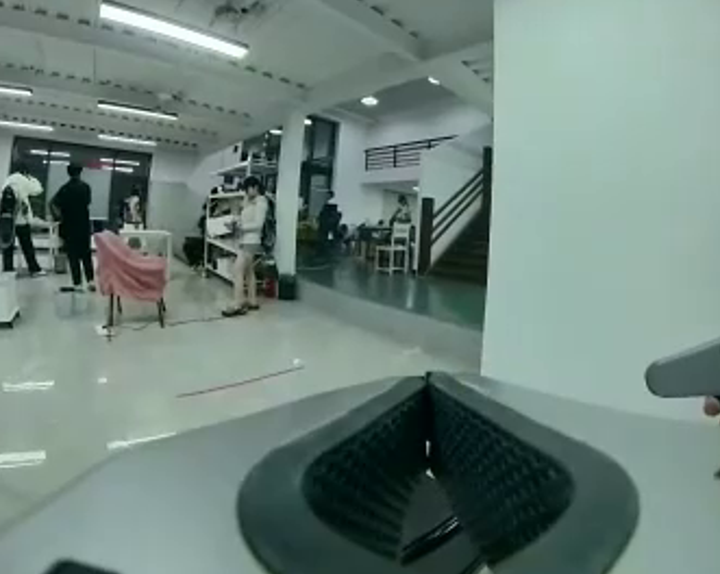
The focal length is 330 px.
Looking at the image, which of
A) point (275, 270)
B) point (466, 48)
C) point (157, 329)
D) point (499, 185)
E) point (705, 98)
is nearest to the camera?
point (705, 98)

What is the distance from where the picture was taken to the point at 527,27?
3.361 ft

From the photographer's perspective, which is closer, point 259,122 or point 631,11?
point 631,11

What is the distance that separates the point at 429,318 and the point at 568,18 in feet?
8.337

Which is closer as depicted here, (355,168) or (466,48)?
(466,48)

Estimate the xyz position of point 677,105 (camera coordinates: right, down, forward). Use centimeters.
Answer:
(106.8, -57.1, 68.0)

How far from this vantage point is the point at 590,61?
2.854 feet

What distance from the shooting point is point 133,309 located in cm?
350.0

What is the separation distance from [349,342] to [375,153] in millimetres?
3086

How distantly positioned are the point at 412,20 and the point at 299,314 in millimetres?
3298

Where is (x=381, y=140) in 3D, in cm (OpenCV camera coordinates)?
(29.0, -225.1, 472.6)

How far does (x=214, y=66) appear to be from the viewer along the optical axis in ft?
10.278

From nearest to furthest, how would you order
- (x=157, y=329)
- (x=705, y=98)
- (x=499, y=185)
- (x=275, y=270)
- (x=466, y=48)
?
(x=705, y=98) → (x=499, y=185) → (x=466, y=48) → (x=157, y=329) → (x=275, y=270)

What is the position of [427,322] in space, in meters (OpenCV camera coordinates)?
(0.605, 0.339, 3.002)

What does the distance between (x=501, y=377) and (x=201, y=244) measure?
5.494 m

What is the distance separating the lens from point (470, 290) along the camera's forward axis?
4130 millimetres

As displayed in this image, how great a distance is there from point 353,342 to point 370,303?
0.571 metres

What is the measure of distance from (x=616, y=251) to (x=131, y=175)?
644.6 cm

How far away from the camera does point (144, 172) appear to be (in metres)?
5.020

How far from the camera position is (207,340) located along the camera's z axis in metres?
2.971

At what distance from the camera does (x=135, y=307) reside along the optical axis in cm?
356.4

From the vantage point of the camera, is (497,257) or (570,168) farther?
(497,257)

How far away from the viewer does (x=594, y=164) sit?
95.2cm
